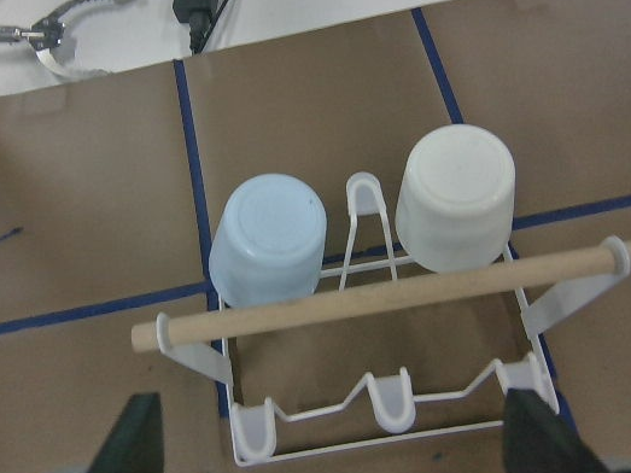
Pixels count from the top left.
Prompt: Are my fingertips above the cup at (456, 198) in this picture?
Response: No

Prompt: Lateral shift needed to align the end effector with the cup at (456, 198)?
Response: Right by 0.090 m

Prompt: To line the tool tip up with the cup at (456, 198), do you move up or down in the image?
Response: Up

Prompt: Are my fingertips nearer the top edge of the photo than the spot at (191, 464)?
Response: Yes

